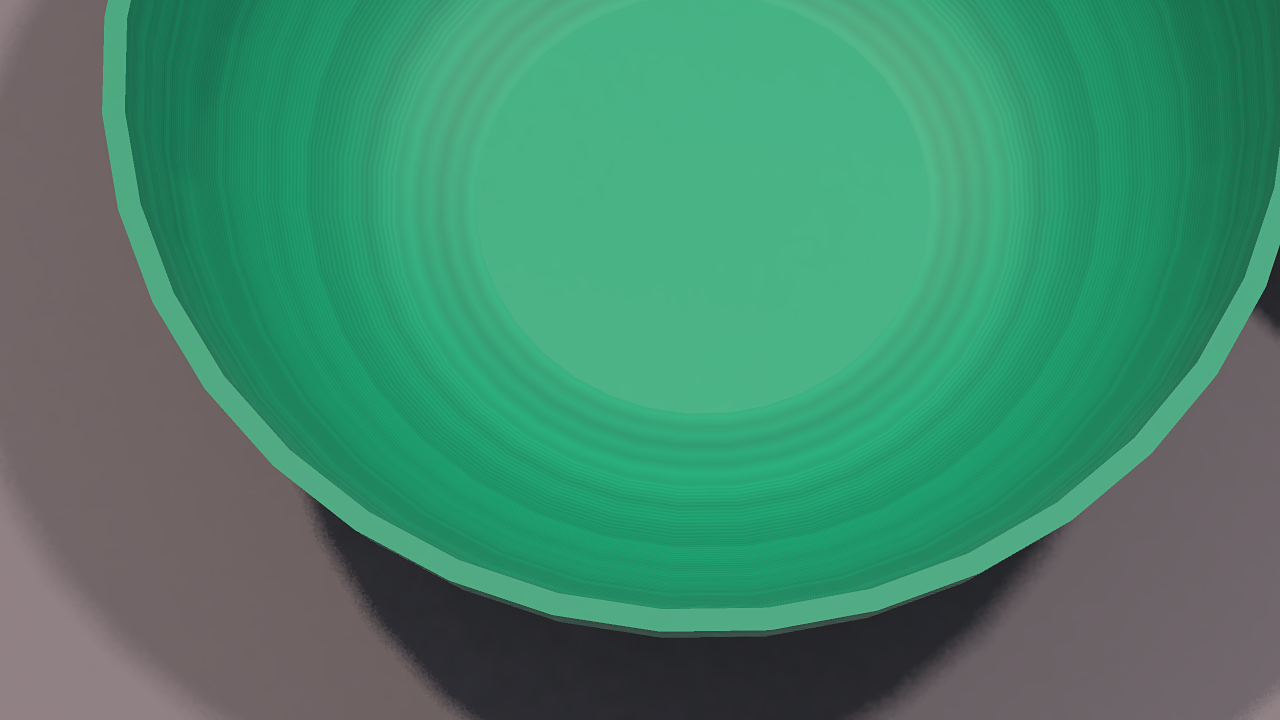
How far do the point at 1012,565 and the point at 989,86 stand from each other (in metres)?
0.069

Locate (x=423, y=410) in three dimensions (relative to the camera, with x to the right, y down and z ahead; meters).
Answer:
(-0.030, 0.007, 0.726)

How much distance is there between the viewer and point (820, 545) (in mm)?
713

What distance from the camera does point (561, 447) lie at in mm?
731

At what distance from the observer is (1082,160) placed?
2.420 ft

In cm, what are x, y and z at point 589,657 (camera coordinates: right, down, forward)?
(-0.7, 4.1, 72.6)

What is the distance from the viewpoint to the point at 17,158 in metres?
0.753

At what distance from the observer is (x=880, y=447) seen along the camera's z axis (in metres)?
0.729

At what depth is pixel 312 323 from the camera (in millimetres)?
724

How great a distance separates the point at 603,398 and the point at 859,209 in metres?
0.046

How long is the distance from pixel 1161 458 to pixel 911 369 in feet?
0.121

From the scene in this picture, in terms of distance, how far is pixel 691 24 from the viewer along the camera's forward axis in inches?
29.72

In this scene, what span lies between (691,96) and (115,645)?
11.3cm

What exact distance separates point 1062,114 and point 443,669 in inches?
4.57

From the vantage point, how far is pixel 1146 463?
736mm

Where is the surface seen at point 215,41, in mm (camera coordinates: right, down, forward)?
(-58, -44, 725)

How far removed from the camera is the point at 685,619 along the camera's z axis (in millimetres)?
671

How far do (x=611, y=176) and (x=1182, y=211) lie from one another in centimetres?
8.3
